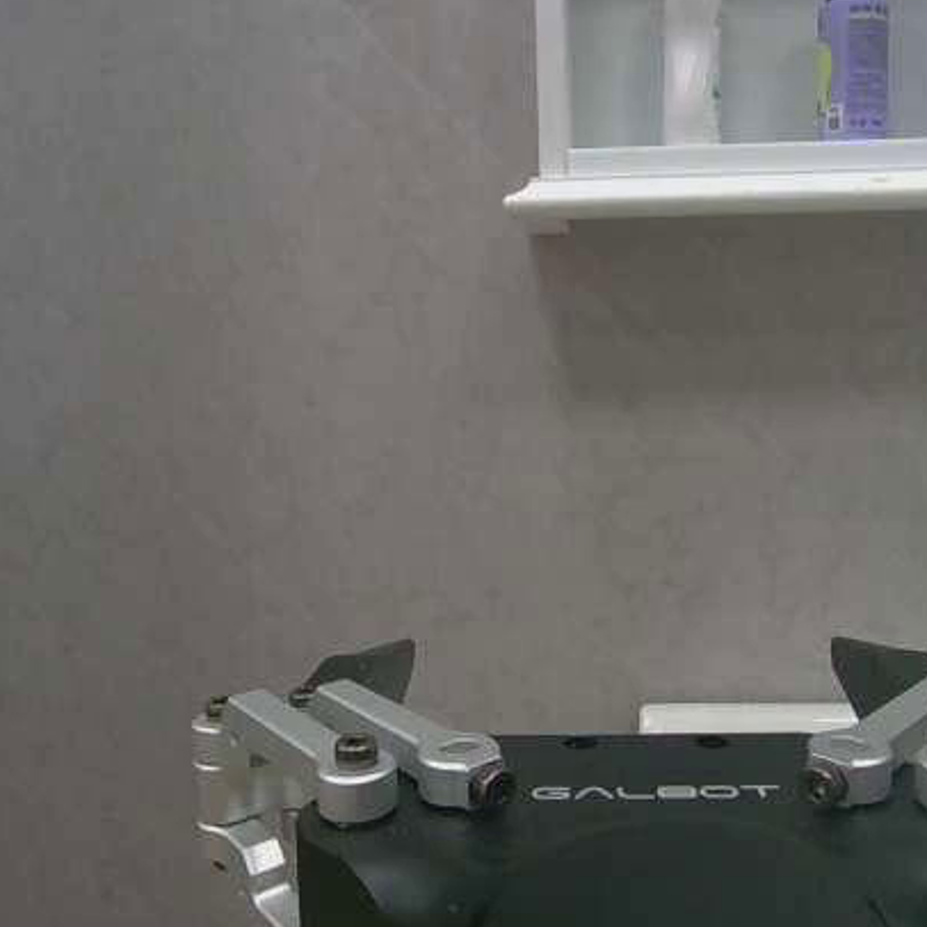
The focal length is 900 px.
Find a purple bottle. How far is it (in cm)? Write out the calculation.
Pixel: (857, 14)
Opposite edges: (820, 44), (887, 44)
Span in the image = 887 - 820 = 67 px
Physical span: about 4.1 cm
Distance from the camera = focal length * physical span / span in the image = 900 * 4.1 / 67 = 55.1 cm
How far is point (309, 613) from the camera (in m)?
0.722
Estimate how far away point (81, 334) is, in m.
0.699
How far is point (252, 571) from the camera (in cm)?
72.0
